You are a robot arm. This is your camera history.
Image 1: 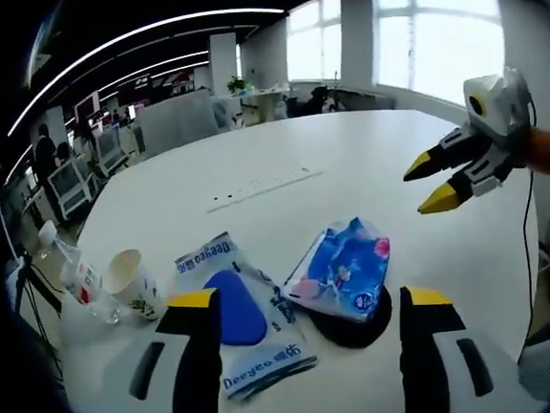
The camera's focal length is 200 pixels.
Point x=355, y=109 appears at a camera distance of 223 centimetres.
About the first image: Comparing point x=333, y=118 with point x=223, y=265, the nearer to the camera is point x=223, y=265.
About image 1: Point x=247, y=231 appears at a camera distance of 34 centimetres.
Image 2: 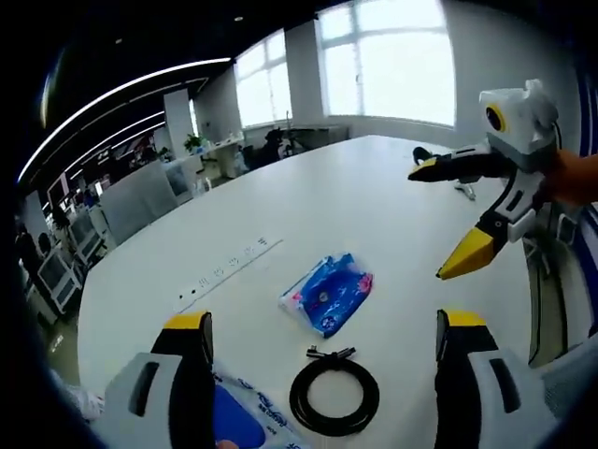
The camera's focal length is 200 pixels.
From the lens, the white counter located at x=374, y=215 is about 50 centimetres away.
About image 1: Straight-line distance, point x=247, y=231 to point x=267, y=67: 526 centimetres.
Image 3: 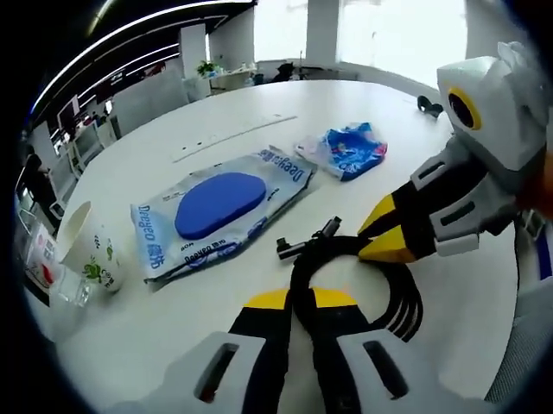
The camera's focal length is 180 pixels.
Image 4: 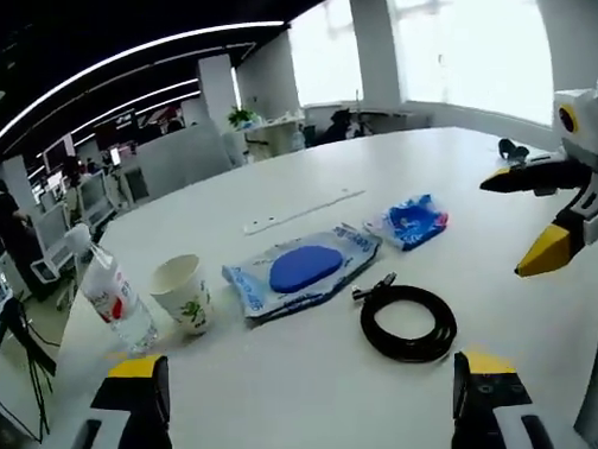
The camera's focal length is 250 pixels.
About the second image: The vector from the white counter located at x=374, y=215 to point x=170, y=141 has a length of 581 centimetres.
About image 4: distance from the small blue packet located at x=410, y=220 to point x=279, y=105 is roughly 518 centimetres
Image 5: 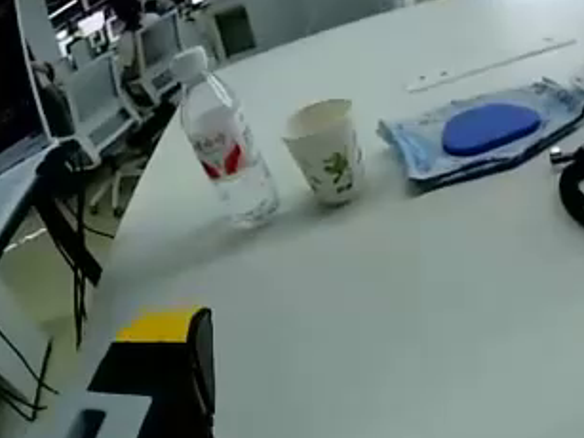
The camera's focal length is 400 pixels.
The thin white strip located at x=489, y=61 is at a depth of 51 centimetres.
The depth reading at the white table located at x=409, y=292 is 27 centimetres.
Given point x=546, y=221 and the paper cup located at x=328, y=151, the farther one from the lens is the paper cup located at x=328, y=151.
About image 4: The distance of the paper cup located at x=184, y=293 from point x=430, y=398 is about 27 centimetres.
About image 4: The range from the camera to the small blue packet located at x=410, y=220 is 41 centimetres.
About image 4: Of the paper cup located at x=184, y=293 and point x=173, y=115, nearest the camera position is the paper cup located at x=184, y=293.
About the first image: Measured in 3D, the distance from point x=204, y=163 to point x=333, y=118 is 72 centimetres.
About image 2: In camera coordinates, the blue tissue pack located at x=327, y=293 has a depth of 30 centimetres.
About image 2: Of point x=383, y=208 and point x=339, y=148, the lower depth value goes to point x=383, y=208.
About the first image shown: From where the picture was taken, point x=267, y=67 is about 424 centimetres away.
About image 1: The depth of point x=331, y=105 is 255 centimetres.
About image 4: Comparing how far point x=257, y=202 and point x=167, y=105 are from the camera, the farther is point x=167, y=105.
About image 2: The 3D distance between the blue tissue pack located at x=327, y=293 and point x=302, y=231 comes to 21 centimetres.
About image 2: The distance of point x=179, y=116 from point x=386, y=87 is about 509 centimetres.
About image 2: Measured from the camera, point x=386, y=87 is 174 centimetres away.
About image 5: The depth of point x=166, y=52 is 261 centimetres.
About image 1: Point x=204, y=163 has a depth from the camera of 62 centimetres.
